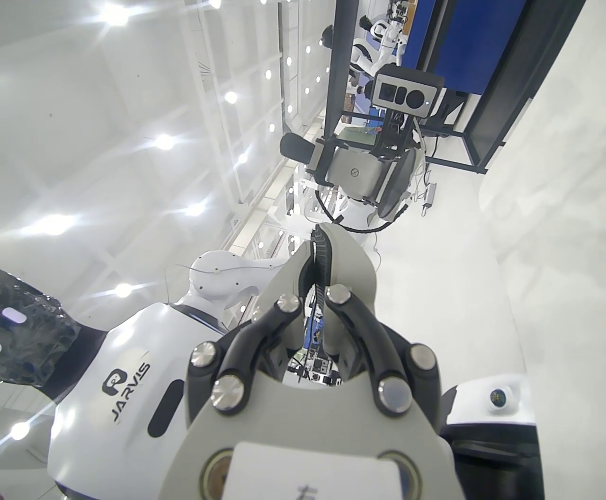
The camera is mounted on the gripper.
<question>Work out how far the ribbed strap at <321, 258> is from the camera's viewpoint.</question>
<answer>The ribbed strap at <321, 258> sits about 0.114 metres away.</answer>
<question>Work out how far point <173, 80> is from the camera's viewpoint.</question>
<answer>Point <173, 80> sits about 3.431 metres away.</answer>
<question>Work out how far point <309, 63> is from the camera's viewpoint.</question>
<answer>Point <309, 63> sits about 6.197 metres away.</answer>
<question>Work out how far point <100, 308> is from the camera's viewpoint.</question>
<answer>Point <100, 308> sits about 3.688 metres away.</answer>
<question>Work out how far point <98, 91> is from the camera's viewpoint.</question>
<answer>Point <98, 91> sits about 2.684 metres away.</answer>
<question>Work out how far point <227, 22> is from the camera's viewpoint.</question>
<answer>Point <227, 22> sits about 3.861 metres away.</answer>
